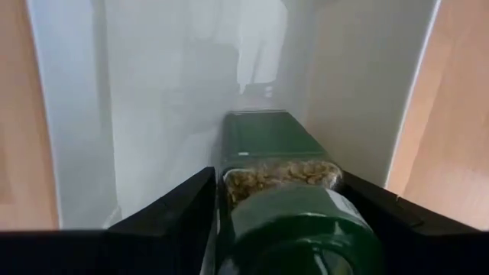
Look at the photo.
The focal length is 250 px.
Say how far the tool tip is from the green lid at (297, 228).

0.050 metres

